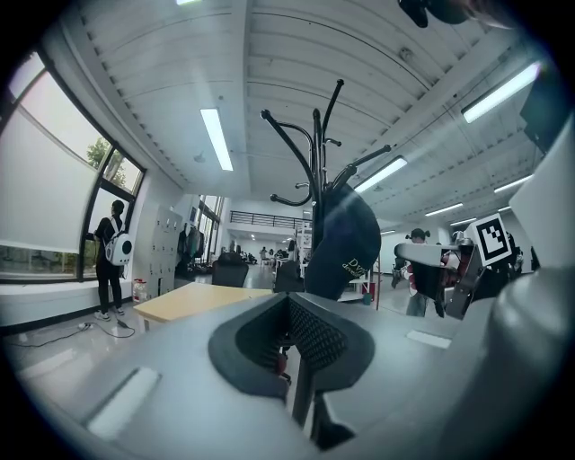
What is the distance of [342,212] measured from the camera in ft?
0.860

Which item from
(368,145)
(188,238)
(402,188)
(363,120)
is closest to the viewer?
(363,120)

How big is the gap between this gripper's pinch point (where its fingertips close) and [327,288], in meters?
0.192

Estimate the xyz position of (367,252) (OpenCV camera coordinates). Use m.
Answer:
(0.157, 0.047, 0.241)

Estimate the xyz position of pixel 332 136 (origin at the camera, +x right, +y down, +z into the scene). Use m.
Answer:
(0.657, -1.317, 1.666)

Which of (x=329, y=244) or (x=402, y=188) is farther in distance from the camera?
(x=402, y=188)

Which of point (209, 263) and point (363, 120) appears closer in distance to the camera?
point (363, 120)

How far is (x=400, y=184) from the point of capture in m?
2.445

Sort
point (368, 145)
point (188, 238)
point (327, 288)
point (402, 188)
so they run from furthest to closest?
1. point (188, 238)
2. point (402, 188)
3. point (368, 145)
4. point (327, 288)

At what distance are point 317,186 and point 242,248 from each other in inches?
171.66

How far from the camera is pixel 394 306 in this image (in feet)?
7.948

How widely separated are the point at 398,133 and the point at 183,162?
377.6cm

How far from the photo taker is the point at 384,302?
2.754 metres

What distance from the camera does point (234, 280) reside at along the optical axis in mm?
1616

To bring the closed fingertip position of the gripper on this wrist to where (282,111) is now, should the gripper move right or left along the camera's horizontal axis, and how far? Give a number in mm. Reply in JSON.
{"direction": "left", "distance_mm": 62}

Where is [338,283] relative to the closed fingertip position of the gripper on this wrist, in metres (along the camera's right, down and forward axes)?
(0.101, 0.065, 0.156)

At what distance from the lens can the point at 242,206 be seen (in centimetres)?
429.1

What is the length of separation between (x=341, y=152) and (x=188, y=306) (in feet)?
8.878

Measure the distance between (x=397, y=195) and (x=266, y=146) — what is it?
3373 mm

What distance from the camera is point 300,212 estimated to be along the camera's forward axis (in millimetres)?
4604

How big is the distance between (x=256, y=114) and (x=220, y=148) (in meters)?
0.652

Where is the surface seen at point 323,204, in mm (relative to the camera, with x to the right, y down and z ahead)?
(88, -56, 314)

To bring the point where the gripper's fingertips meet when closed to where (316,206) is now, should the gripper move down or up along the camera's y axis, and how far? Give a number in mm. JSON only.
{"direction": "up", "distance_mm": 106}

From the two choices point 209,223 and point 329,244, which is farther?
point 209,223

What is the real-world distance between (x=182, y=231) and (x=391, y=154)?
4890 mm

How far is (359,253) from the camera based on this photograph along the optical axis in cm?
24.3

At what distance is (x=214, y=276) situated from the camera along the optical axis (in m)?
1.560
